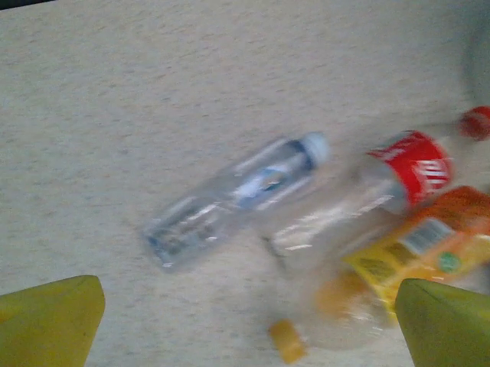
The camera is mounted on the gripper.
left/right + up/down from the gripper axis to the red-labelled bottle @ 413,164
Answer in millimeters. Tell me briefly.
You'd move 131 millimeters right and 21 millimeters down.
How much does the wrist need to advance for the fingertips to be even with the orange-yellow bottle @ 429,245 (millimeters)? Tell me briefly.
Roughly 111 millimeters.
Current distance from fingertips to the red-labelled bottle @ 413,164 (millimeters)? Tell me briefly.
About 203 millimeters.
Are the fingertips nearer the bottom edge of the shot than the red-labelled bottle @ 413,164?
Yes.
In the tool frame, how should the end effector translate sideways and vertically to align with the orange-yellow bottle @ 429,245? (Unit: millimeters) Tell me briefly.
Go 134 millimeters right and 69 millimeters down.
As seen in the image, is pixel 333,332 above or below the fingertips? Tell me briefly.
In the image, pixel 333,332 is below the fingertips.
